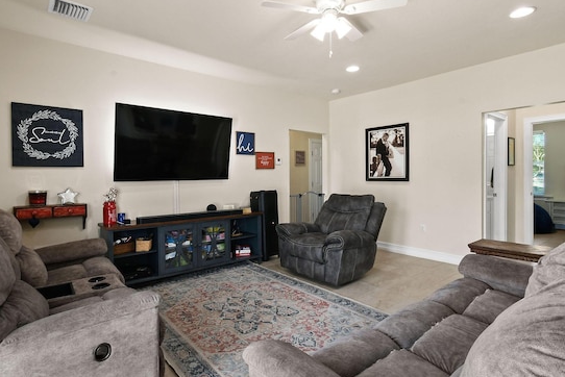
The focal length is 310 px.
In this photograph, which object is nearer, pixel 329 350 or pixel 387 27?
pixel 329 350

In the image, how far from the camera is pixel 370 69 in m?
4.20

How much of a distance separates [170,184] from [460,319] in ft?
11.1

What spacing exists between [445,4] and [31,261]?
369 cm

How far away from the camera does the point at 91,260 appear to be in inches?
107

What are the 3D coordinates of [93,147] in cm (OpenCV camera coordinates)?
(-212, -46, 338)

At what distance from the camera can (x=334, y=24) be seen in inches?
97.3

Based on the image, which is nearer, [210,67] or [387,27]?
[387,27]

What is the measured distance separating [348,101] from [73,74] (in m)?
4.25

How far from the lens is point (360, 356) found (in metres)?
1.39

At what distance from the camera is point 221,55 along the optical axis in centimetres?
358

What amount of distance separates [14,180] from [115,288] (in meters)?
1.88

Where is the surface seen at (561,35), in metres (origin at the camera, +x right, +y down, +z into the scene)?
(2.86, -1.58, 3.34)

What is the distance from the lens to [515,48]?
11.9 ft

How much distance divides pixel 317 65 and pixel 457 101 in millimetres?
2031

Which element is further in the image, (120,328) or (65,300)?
(65,300)

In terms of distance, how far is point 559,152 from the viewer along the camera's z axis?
23.6ft

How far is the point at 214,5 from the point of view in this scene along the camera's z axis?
2530 millimetres

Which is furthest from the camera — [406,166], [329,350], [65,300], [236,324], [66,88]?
[406,166]

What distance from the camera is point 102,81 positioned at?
3.42 m

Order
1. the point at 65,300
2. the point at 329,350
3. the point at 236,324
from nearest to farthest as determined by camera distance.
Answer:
the point at 329,350 → the point at 65,300 → the point at 236,324

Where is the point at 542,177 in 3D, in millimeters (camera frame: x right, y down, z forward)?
(5871, -263, 7435)

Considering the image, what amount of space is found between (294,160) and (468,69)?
353 cm
